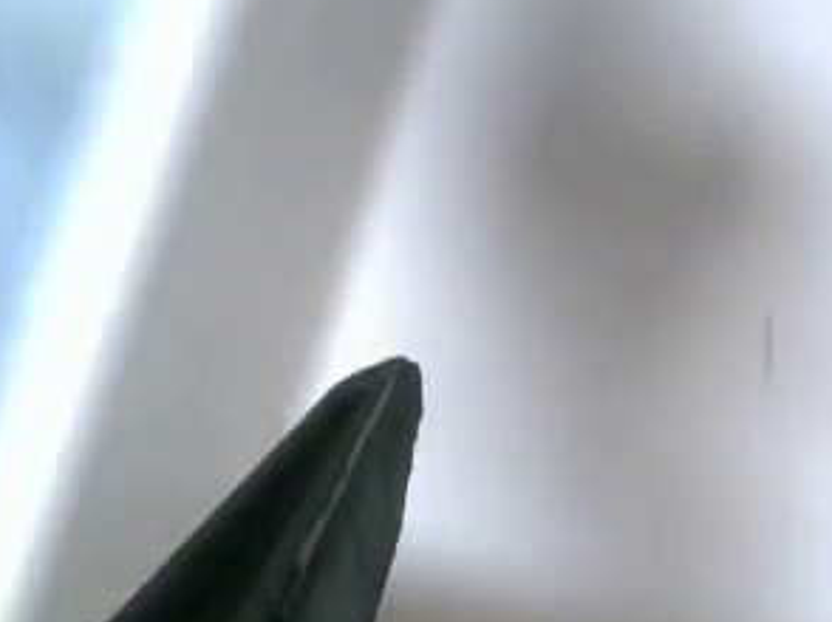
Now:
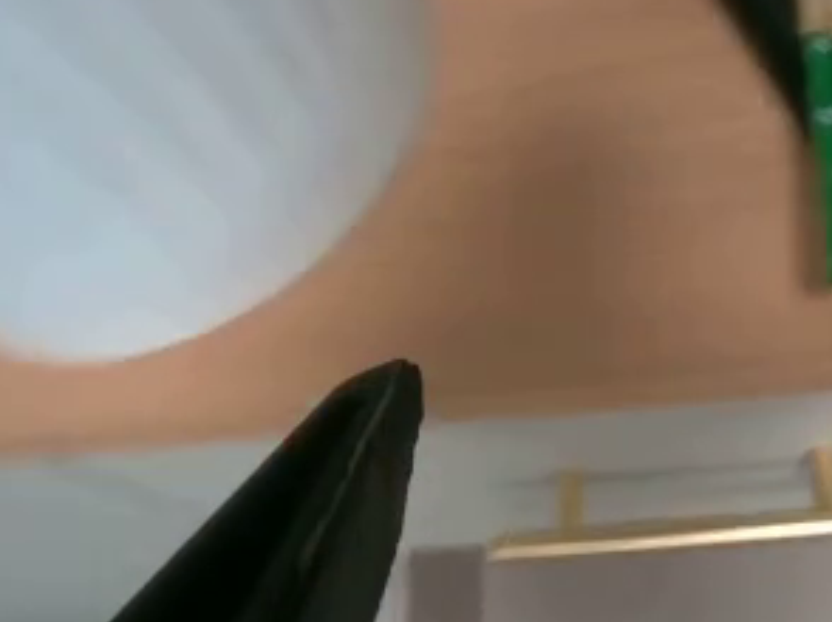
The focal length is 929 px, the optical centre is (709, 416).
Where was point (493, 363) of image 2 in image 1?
out of view
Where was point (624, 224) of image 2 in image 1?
out of view
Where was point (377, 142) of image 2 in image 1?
out of view
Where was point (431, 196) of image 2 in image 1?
out of view
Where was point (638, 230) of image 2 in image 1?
out of view
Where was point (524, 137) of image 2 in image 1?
out of view
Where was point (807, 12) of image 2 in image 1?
out of view
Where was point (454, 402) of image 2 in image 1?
out of view
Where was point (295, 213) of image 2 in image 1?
out of view
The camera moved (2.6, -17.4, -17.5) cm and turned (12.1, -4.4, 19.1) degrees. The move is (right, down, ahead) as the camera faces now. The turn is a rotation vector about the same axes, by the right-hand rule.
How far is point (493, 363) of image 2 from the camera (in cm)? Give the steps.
Match in image 1: out of view, so can't triangulate
Depth by eye ~ 21.3 cm
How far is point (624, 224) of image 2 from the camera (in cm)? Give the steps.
Match in image 1: out of view, so can't triangulate
Depth by eye ~ 22.5 cm
